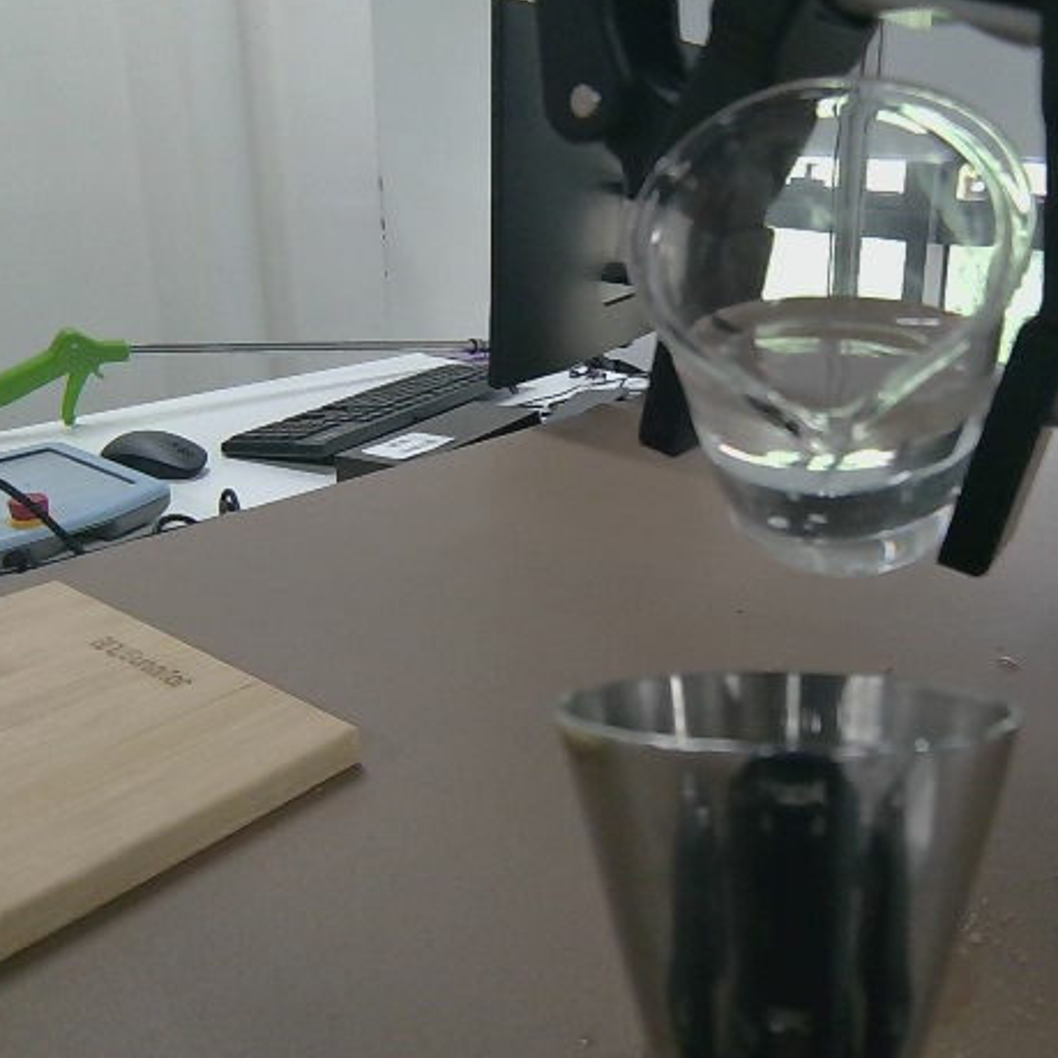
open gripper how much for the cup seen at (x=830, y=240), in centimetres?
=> 5.4 centimetres
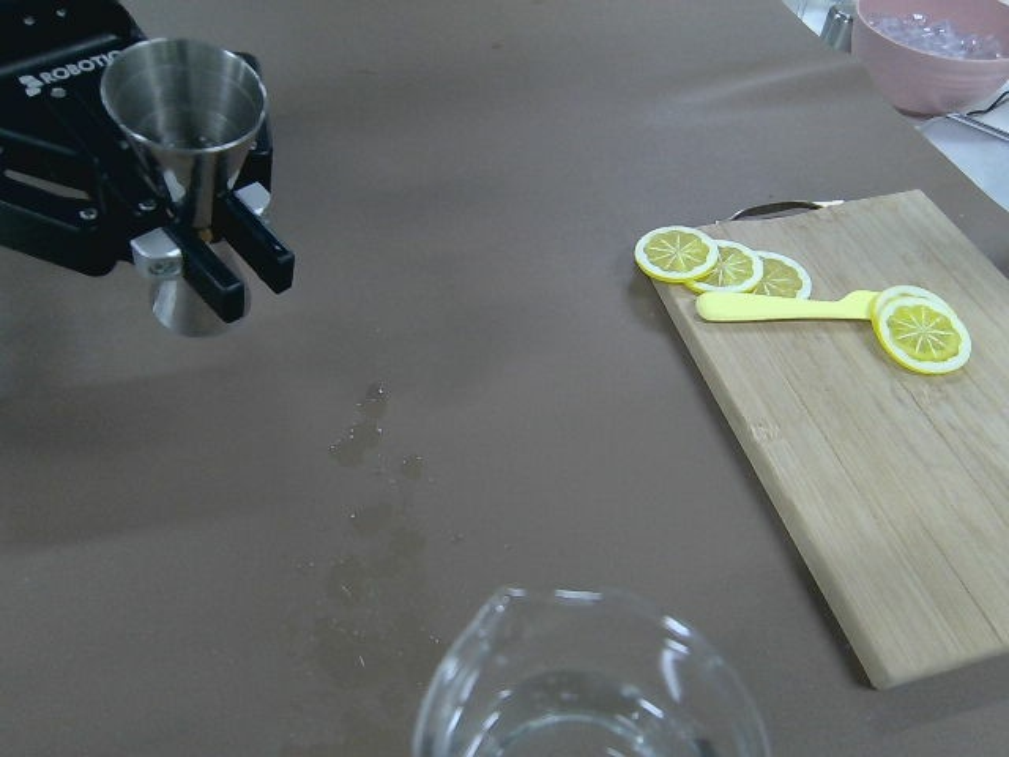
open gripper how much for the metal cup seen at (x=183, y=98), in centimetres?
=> 4.6 centimetres
